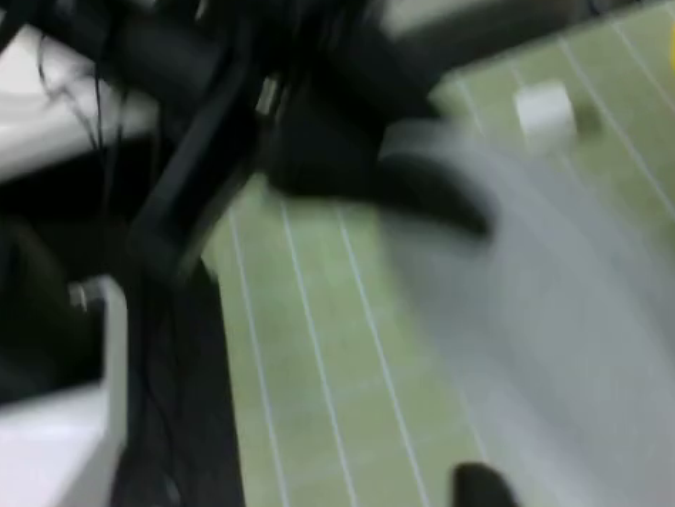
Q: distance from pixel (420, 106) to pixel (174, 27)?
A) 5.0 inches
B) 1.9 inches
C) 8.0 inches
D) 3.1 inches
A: D) 3.1 inches
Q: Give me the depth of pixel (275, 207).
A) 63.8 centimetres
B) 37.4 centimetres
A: A) 63.8 centimetres
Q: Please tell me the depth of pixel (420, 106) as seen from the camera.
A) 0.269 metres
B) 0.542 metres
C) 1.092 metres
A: A) 0.269 metres
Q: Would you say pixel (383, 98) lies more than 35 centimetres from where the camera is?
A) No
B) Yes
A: A) No
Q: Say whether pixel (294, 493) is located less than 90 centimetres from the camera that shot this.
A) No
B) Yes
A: B) Yes
